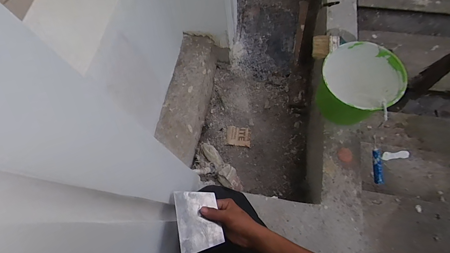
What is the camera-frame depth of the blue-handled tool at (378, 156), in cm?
71.9
